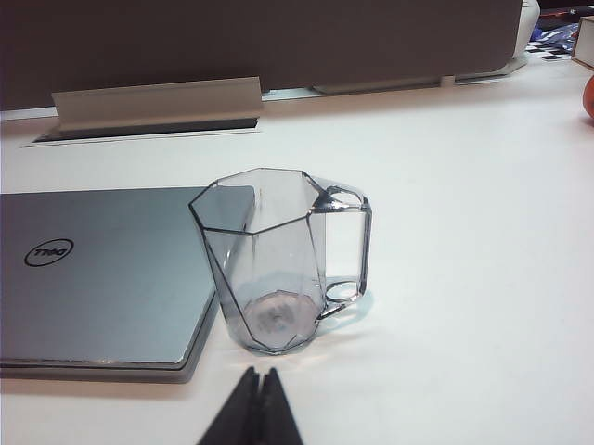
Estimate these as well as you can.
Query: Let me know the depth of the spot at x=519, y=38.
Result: Close to 740 mm.
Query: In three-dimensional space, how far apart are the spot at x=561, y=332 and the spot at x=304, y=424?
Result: ~174 mm
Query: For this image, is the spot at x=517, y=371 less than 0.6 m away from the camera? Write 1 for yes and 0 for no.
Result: 1
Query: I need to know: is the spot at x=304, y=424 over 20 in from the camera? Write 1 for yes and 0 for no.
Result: 0
